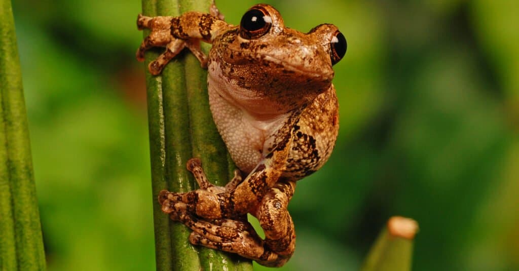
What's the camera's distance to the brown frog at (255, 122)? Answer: 133 millimeters
